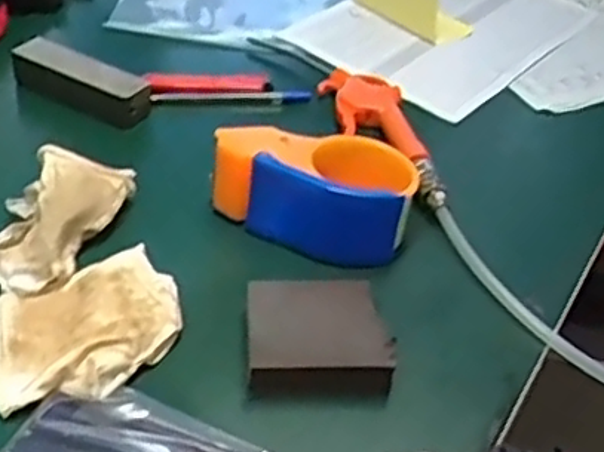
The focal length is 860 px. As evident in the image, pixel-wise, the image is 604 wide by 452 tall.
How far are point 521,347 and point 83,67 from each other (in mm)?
411

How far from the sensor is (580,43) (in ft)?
2.904

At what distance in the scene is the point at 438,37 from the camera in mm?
904

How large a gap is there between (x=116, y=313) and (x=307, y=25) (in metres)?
0.510

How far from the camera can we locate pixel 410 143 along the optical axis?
2.298 feet

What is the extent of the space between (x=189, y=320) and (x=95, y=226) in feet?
0.324

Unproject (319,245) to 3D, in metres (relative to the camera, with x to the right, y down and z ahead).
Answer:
(0.012, 0.013, 0.593)

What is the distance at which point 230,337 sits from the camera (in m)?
0.533

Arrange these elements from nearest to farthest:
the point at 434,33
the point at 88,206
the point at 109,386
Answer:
the point at 109,386 < the point at 88,206 < the point at 434,33

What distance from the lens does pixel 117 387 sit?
0.491 metres

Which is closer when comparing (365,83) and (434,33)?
(365,83)

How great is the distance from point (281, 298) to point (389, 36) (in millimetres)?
476

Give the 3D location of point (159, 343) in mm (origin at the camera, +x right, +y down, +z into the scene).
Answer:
(-83, 68, 507)

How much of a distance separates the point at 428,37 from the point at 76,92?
14.94 inches

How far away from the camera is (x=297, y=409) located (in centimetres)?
50.0

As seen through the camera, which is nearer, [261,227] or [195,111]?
[261,227]

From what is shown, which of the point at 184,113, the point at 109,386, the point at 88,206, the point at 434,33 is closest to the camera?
the point at 109,386

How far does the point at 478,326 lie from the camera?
21.99 inches

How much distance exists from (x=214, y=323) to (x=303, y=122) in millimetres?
283

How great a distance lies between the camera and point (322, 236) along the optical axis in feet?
1.929

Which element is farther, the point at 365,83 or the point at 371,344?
the point at 365,83

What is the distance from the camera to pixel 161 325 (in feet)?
1.680

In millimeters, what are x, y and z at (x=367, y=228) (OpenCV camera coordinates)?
(44, 2, 578)
